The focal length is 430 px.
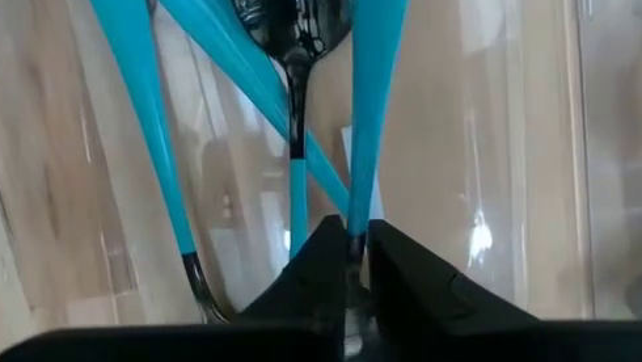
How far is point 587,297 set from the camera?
0.15 meters

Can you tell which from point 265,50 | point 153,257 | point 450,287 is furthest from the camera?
point 153,257

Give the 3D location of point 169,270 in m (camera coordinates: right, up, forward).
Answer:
(-0.055, -0.032, 0.155)

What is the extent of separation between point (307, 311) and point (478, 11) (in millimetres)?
120

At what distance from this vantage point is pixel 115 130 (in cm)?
14.7

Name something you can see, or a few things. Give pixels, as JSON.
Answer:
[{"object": "teal handle", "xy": [375, 57]}]

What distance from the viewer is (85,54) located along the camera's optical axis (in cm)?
14.2

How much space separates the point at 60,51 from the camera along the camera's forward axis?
143mm

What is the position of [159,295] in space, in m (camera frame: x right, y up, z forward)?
(-0.059, -0.042, 0.157)

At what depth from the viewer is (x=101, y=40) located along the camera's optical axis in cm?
14.1

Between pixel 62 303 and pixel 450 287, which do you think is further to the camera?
pixel 62 303

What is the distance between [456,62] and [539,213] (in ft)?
0.20

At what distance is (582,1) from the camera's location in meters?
0.14

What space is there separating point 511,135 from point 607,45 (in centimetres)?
4.3

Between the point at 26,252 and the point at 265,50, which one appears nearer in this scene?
the point at 265,50

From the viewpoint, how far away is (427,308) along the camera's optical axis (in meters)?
0.06

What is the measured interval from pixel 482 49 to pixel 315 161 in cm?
6.8

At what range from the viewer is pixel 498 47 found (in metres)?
0.14
